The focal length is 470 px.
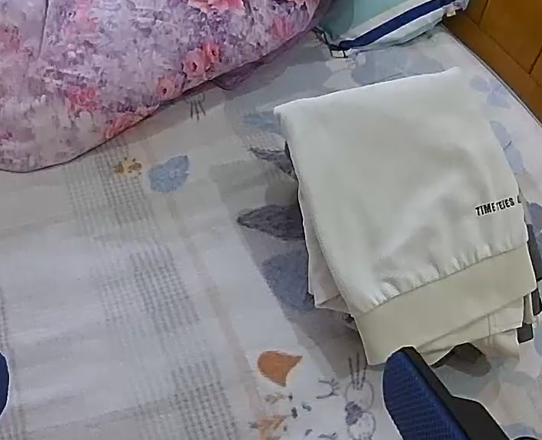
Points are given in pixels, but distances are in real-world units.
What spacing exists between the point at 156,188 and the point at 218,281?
0.539 ft

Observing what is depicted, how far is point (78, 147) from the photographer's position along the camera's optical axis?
62.7 centimetres

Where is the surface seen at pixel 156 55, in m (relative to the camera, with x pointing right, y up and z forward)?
(-0.159, 0.237, 0.639)

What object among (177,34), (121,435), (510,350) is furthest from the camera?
(177,34)

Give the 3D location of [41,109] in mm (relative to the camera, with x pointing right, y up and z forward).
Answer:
(-317, 157, 596)

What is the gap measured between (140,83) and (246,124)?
0.601ft

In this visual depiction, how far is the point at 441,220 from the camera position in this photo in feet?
1.687

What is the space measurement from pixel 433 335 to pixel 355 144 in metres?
0.229

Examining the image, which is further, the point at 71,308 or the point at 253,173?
the point at 253,173

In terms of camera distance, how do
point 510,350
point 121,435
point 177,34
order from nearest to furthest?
point 121,435, point 510,350, point 177,34

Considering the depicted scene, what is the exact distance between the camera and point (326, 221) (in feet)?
1.666

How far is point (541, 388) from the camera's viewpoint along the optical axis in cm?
56.5

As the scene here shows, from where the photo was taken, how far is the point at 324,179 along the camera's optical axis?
0.520 m

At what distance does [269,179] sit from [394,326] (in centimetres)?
29.1

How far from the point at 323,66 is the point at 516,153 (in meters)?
0.407

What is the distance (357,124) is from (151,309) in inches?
12.60

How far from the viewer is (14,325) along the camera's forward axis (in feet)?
1.562

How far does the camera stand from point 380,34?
913 millimetres

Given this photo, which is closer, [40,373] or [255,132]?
[40,373]

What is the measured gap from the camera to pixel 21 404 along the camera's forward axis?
1.390 ft

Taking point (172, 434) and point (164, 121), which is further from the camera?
point (164, 121)

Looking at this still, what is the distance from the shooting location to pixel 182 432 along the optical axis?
456mm

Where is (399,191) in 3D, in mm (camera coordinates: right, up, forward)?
(145, 32, 521)
